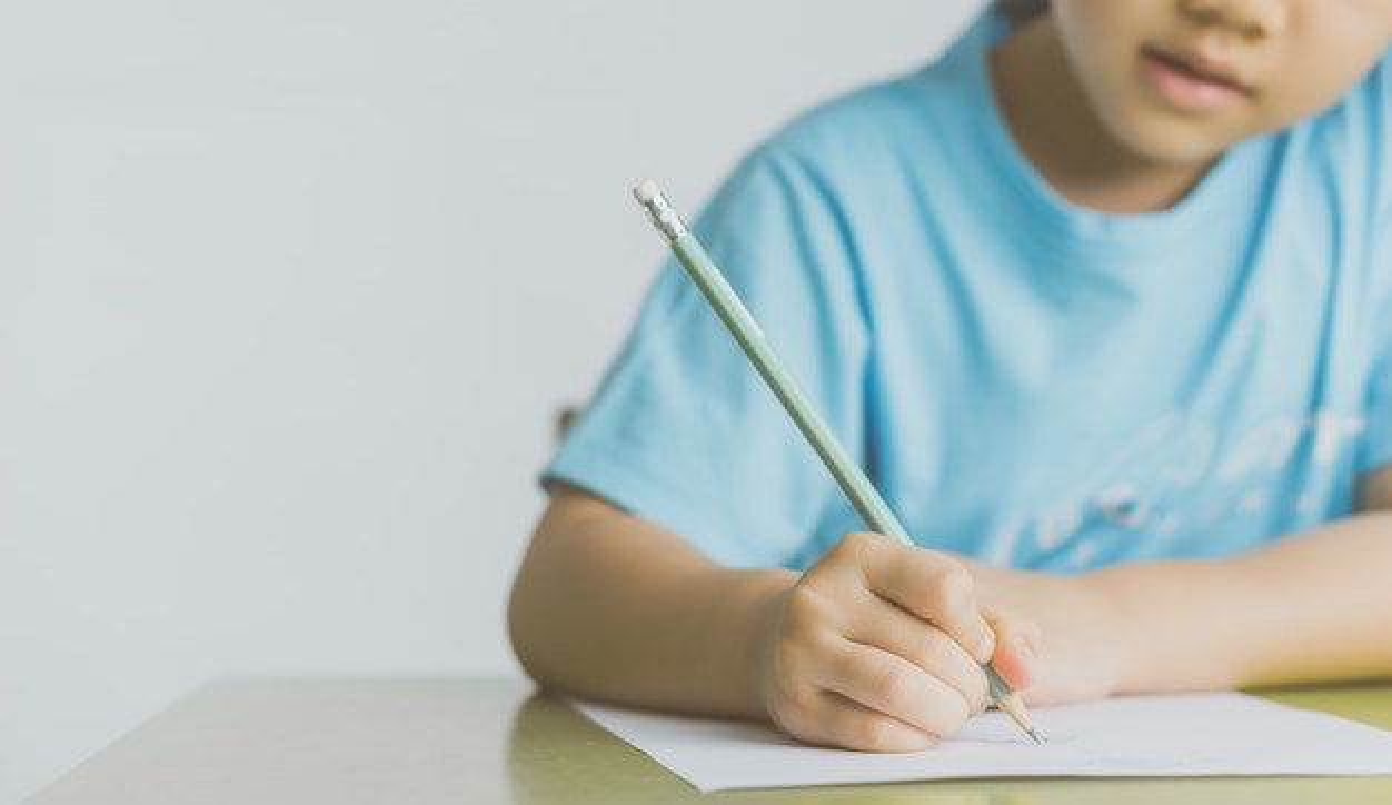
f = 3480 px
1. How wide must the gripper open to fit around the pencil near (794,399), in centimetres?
0.6 cm
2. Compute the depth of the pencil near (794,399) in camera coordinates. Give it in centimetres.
89.3 cm
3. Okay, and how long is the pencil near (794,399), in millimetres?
175 mm
